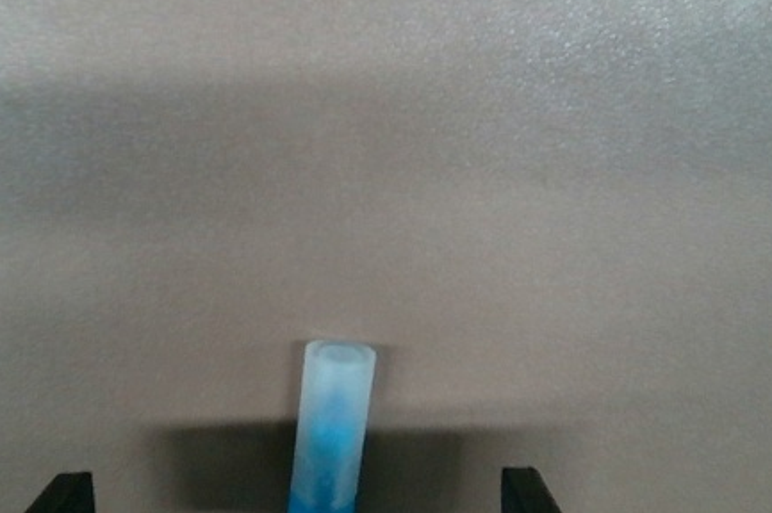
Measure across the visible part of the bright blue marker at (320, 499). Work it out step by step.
Real span ≈ 1.5 cm
Endpoints: (289, 496), (354, 503)
Apparent span = √((354 - 289)² + (503 - 496)²) = 65 px
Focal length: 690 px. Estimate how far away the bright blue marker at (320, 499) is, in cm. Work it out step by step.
Distance from the camera = focal length · real span / apparent span = 690 · 1.5 / 65 = 15.9 cm
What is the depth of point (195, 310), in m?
0.152
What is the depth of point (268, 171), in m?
0.145
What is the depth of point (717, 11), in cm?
13.6
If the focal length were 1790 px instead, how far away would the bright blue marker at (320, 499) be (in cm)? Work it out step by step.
Distance from the camera = focal length · real span / apparent span = 1790 · 1.5 / 65 = 41.3 cm
